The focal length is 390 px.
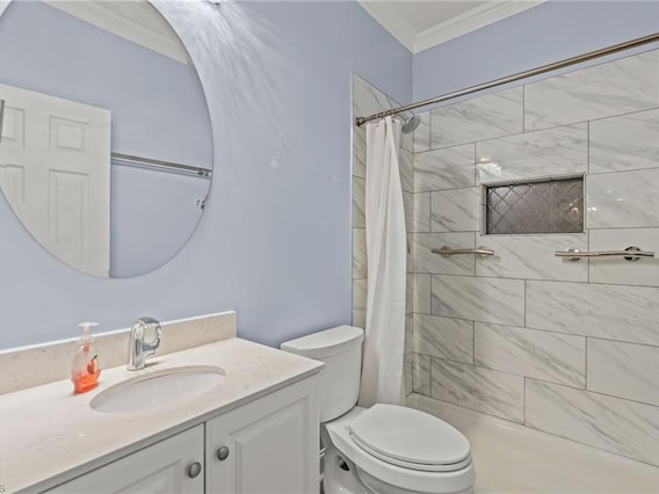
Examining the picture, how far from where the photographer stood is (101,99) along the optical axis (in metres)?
1.19

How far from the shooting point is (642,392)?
1970mm

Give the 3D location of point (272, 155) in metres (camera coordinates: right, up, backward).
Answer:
(-0.25, 0.39, -1.68)

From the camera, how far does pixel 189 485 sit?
892mm

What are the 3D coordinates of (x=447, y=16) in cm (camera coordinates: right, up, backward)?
(75, 147, -250)

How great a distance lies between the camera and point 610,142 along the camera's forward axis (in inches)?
80.4

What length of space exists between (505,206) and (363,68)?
46.9 inches

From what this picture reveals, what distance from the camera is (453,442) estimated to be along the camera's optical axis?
1.47 metres

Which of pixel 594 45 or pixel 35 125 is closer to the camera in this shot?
pixel 35 125

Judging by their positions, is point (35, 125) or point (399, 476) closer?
point (35, 125)

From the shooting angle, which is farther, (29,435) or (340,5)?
(340,5)

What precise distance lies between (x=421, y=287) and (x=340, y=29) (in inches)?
65.7

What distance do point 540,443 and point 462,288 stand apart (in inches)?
37.6

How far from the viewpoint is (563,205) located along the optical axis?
2208 mm

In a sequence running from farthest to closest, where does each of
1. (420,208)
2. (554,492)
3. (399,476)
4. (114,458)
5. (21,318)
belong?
1. (420,208)
2. (554,492)
3. (399,476)
4. (21,318)
5. (114,458)

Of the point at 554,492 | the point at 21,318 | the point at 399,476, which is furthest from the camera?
the point at 554,492

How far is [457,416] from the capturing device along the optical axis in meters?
2.49

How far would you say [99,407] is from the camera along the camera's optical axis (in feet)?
3.35

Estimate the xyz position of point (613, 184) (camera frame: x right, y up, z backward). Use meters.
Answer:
(1.47, 0.32, -2.04)

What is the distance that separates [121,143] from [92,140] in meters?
0.08

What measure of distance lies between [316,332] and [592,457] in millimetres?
1617

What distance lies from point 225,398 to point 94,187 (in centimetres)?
74

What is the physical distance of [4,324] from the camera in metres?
1.00
